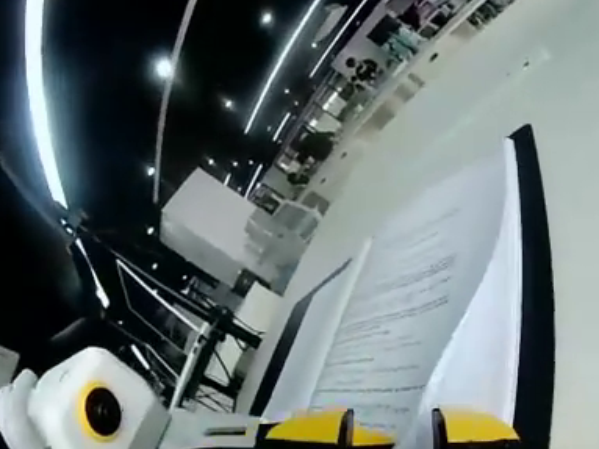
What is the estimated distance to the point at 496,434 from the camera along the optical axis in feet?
0.239

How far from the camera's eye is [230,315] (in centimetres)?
80.9

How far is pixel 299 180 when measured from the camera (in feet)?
16.726

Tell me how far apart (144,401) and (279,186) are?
16.782ft

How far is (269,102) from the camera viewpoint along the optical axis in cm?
521.6

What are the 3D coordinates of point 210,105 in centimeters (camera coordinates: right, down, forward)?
(-136.1, -171.8, 449.6)

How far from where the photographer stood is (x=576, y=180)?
12.8 cm

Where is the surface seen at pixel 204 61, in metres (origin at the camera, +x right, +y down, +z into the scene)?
(-1.315, -2.054, 3.743)

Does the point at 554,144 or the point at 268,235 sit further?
the point at 268,235

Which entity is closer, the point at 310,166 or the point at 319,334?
the point at 319,334

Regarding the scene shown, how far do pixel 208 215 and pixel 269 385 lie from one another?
178.42 inches

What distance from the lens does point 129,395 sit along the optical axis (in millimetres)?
125

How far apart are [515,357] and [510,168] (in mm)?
142

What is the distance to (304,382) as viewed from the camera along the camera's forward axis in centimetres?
30.2

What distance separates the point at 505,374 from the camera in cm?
10.0

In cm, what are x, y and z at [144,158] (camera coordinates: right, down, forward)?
(-203.2, -87.6, 389.5)

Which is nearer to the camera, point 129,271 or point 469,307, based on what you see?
point 469,307

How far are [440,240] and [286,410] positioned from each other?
0.230m

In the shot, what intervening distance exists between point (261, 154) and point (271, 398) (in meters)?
5.289

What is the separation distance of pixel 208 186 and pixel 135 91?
225.5 centimetres

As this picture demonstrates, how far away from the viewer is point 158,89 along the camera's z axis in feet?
10.555

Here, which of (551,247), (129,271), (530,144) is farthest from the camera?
(129,271)

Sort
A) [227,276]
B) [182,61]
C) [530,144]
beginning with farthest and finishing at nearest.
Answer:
[227,276] > [182,61] > [530,144]
